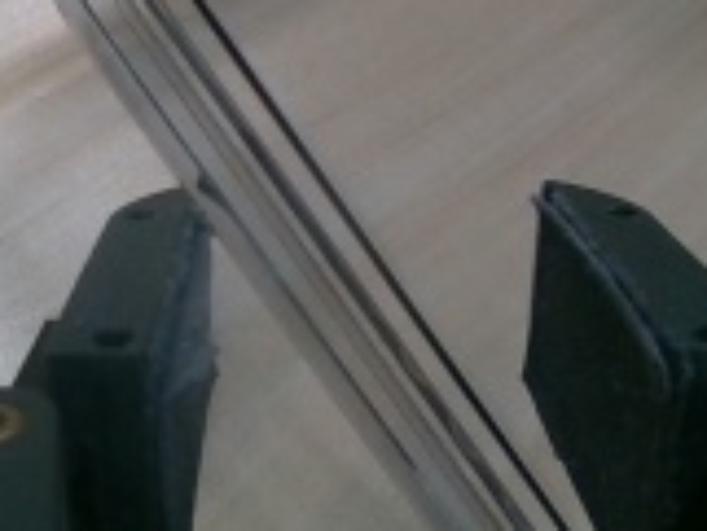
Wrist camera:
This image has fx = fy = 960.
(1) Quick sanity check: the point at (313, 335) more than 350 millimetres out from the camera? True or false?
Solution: False
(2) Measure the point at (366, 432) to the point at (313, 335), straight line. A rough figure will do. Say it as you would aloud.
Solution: Fifteen millimetres
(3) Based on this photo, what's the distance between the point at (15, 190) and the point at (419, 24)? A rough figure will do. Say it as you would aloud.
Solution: Eighty-one millimetres
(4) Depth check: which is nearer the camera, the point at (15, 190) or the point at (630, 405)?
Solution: The point at (630, 405)
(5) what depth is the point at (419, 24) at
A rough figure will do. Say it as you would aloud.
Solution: One hundred seventy-three millimetres
